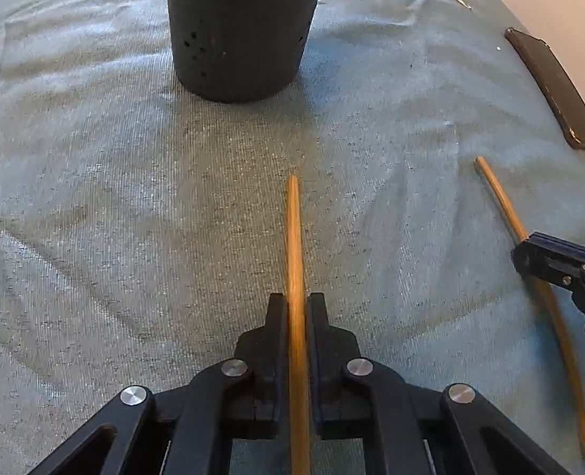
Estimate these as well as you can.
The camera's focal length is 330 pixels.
The spot at pixel (x=572, y=234) has a depth from the camera of 6.9 inches.
From the viewpoint of this photo, the spot at pixel (x=223, y=236) is 5.5 inches away.
In this image, the depth of the spot at pixel (x=30, y=141) is roughly 5.3 inches.
The direct distance between the spot at pixel (x=428, y=102) and the spot at pixel (x=456, y=351) works out to 6.0 inches.
Of the spot at pixel (x=373, y=329) and the spot at pixel (x=428, y=102), the camera is closer to the spot at pixel (x=373, y=329).
The range from the camera to the spot at pixel (x=559, y=263) is 5.0 inches.
The distance between the lens and the spot at pixel (x=456, y=351) is 5.4 inches.
